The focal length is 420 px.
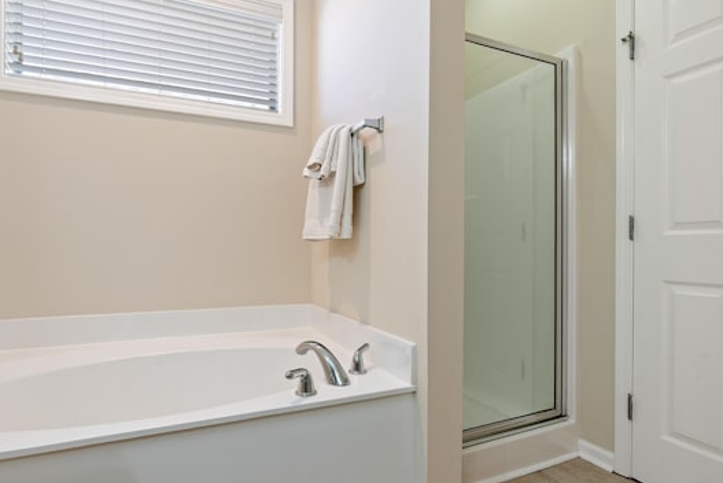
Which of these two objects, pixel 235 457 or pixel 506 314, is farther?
pixel 506 314

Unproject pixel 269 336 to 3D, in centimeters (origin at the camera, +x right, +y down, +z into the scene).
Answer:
(-47, 49, 210)

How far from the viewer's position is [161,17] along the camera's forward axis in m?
2.05

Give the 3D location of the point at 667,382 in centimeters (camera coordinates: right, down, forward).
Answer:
(119, 55, 164)

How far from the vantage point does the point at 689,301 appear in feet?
5.19

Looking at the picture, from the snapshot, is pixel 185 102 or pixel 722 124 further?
pixel 185 102

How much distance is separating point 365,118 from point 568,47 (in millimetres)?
1169

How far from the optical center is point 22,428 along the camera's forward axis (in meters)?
1.44

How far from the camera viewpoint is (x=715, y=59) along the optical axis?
1.52 m

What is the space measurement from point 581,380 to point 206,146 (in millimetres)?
2155

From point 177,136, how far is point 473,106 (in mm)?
1487

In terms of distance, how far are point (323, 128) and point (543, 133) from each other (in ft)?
3.66

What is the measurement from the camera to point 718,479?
147 cm

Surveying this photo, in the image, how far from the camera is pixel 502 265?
85.1 inches

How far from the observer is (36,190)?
5.90 feet

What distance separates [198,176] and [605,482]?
2.28 metres

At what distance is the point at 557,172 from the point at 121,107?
2.12 metres

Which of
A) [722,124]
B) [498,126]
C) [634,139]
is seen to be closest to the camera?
[722,124]

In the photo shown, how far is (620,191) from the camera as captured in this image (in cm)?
182

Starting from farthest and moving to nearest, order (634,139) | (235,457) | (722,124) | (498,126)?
(498,126)
(634,139)
(722,124)
(235,457)

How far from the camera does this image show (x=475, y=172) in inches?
84.2

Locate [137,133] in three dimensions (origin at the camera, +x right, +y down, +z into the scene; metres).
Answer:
(-1.06, -0.51, 1.97)

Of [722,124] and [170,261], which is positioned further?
[170,261]
